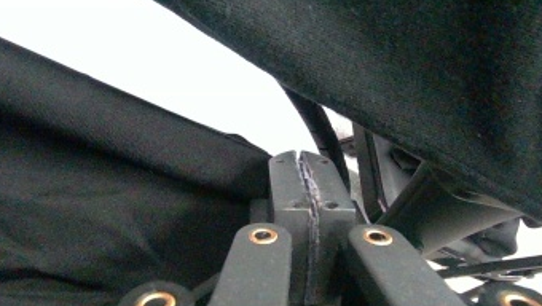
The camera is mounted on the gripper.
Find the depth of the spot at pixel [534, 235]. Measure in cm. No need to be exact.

72

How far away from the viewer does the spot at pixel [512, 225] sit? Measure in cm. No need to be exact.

66

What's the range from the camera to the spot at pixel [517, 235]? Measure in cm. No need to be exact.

70

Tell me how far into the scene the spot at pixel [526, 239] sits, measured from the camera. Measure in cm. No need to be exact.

71

